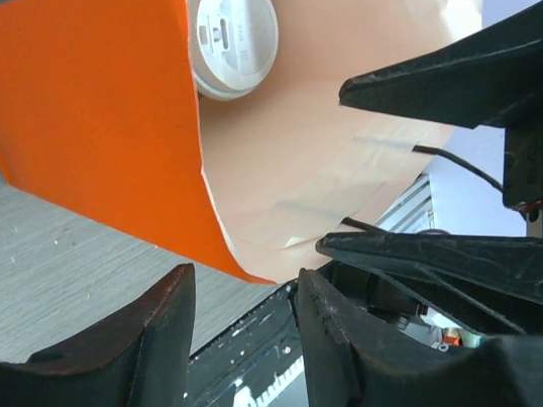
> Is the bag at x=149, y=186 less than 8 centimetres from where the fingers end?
Yes
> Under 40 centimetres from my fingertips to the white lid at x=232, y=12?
Yes
